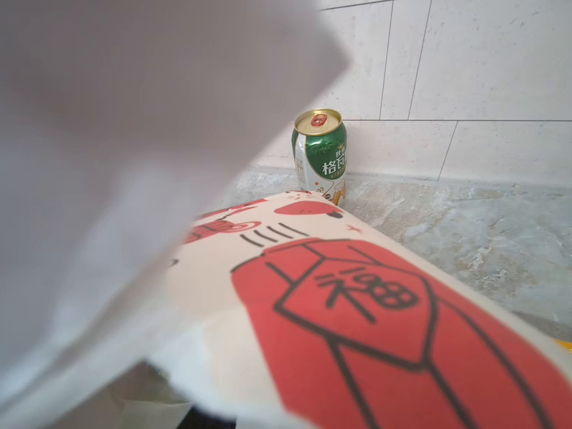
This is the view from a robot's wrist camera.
The distance between the lens and the spot at pixel (442,204) is thirty-two centimetres.
Looking through the camera, the spot at pixel (547,246) is about twenty-five centimetres away.
The camera is separated from the spot at pixel (436,109) by thirty-one centimetres.
From the spot at pixel (436,109) to the spot at pixel (442,204) it is twelve centimetres.
